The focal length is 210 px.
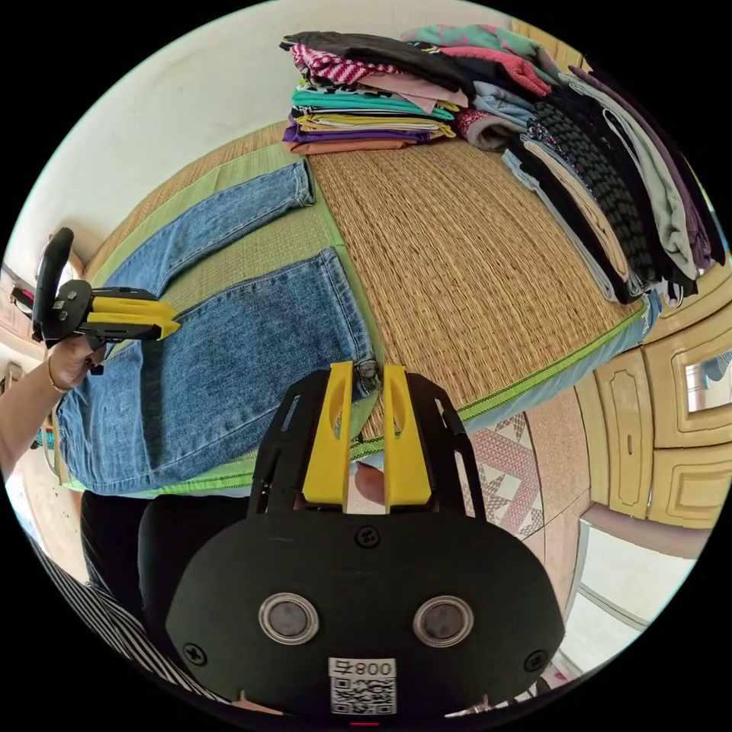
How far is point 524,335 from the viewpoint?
0.685 ft

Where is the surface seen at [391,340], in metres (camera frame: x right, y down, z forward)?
(0.024, -0.033, 0.216)

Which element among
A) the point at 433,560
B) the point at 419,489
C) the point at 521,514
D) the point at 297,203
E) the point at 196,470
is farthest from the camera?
the point at 521,514

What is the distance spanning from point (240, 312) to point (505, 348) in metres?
0.306

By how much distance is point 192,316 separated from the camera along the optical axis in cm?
22.9

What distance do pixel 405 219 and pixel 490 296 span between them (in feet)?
0.514

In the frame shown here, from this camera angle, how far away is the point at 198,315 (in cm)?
22.8

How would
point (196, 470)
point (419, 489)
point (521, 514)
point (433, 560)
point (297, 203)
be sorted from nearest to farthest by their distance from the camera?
point (433, 560) → point (419, 489) → point (196, 470) → point (297, 203) → point (521, 514)

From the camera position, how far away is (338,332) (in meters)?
0.214

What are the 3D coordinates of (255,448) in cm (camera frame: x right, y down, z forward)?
(-11.6, 7.8, 19.4)

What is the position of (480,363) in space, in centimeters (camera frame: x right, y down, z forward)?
(11.6, -1.0, 20.4)

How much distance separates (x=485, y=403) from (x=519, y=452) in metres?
0.787

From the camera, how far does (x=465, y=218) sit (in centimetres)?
25.1

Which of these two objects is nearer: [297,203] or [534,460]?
[297,203]

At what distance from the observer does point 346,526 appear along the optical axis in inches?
1.84

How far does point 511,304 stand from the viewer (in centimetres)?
21.8

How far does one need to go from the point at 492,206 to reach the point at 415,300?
0.254 meters

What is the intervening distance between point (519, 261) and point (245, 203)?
1.537 feet

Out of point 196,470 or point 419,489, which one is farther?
point 196,470

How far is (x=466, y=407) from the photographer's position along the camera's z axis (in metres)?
0.193

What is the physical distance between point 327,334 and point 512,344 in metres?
0.205

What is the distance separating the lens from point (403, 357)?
0.210 m
